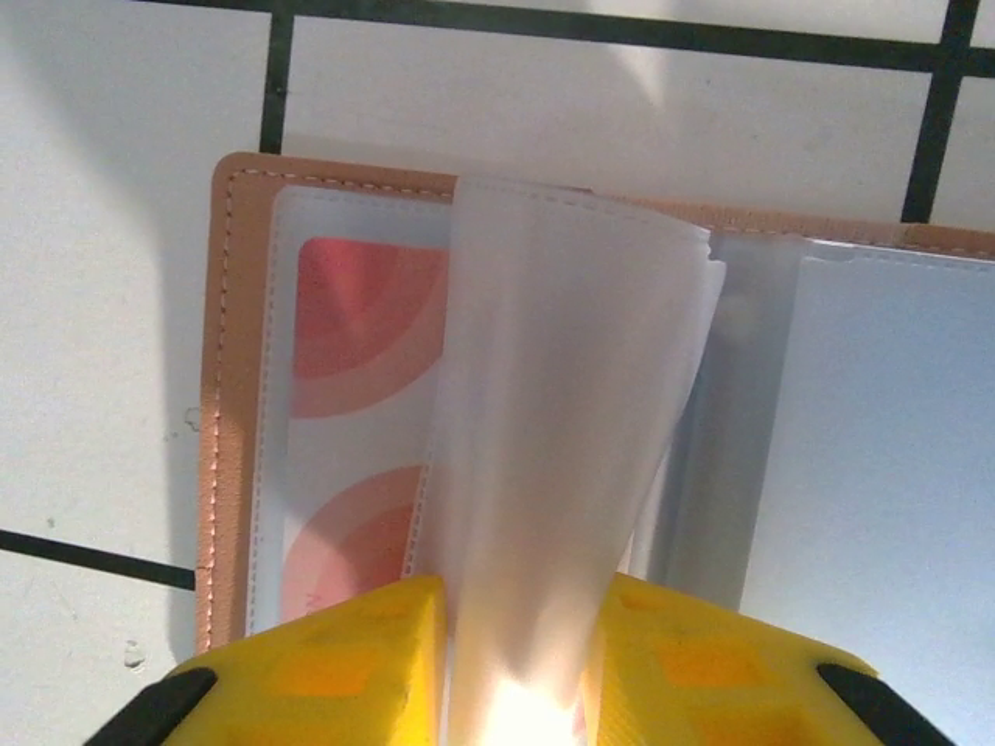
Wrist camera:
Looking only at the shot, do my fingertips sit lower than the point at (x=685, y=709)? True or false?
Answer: False.
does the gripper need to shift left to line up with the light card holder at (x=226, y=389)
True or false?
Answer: True
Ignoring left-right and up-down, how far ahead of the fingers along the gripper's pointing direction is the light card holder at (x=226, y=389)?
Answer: 0.024 m along the approach axis.
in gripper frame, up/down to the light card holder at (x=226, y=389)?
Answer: Looks like 0.025 m up.
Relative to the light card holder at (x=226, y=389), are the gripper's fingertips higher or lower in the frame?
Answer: The gripper's fingertips are lower in the frame.
